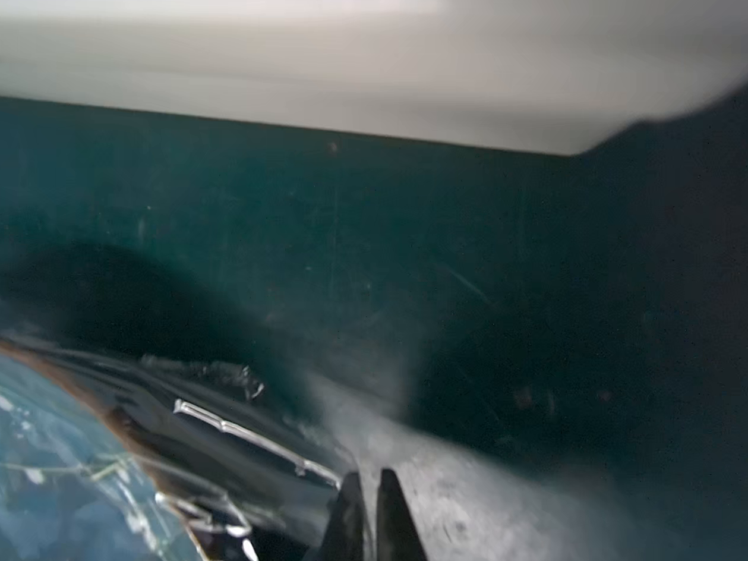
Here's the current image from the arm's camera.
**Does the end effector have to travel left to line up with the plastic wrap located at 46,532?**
yes

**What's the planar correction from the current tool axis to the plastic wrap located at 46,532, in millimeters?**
left by 91 and down by 23

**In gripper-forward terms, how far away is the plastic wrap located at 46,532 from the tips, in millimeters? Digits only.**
10

